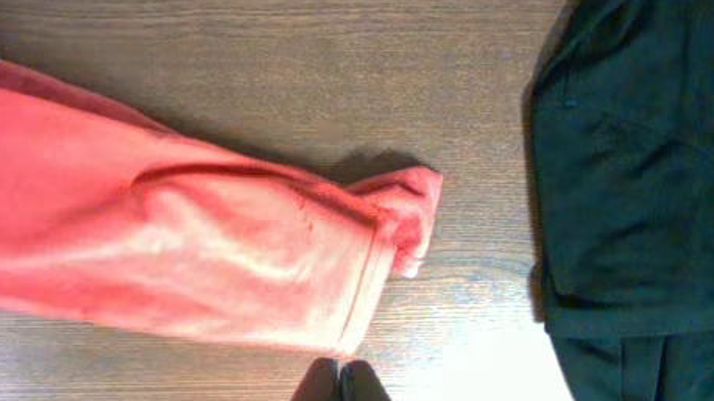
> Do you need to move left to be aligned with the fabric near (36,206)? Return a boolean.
true
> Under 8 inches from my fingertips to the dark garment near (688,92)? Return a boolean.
false
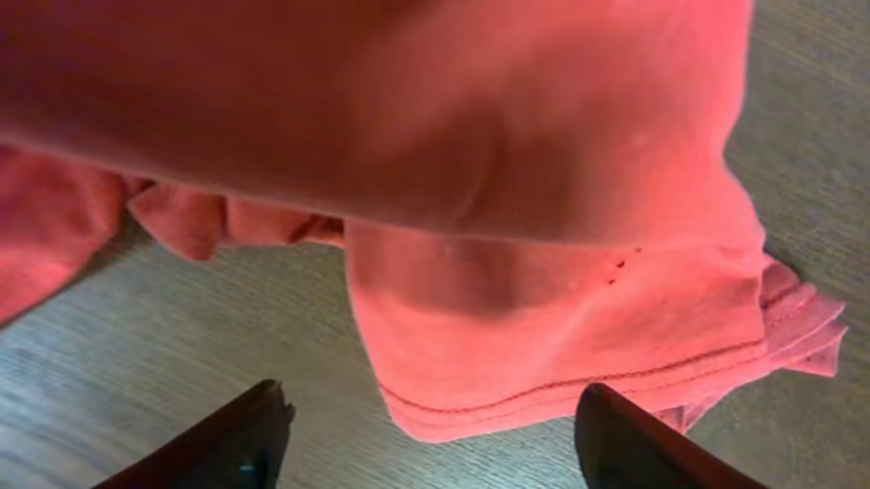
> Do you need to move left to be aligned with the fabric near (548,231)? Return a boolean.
false
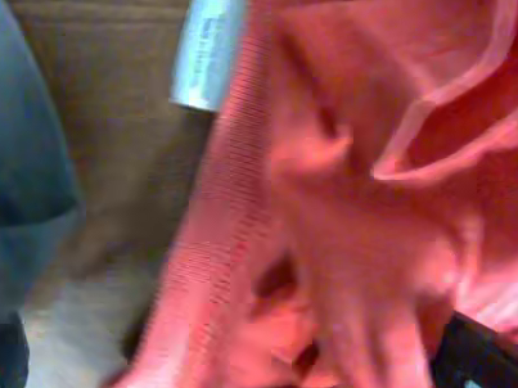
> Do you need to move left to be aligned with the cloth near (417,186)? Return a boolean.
false
